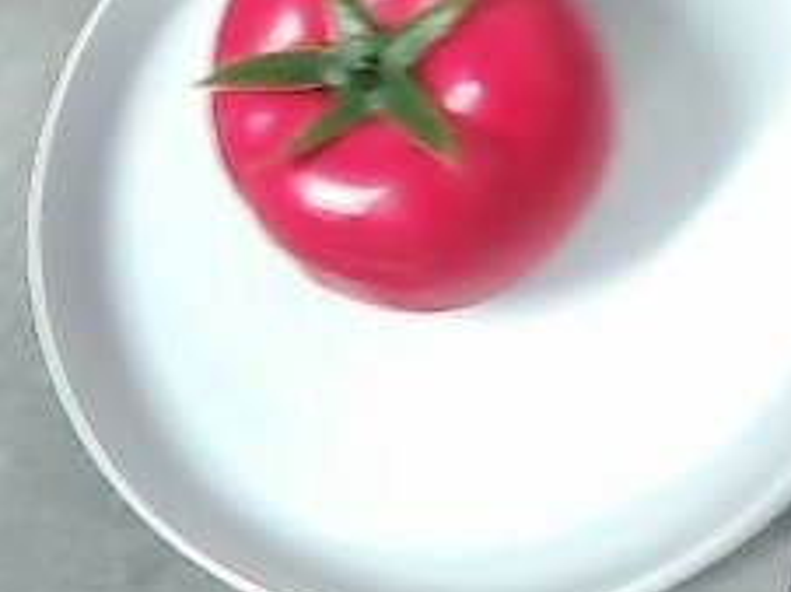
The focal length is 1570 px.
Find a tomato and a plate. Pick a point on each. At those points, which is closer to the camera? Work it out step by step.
Tomato: pixel (411, 82), depth: about 27.7 cm
Plate: pixel (519, 464), depth: about 31.2 cm
Compare the depths: 27.7 < 31.2
Closer: tomato
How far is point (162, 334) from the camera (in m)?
0.346
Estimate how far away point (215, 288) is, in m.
0.347
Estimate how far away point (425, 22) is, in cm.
27.9
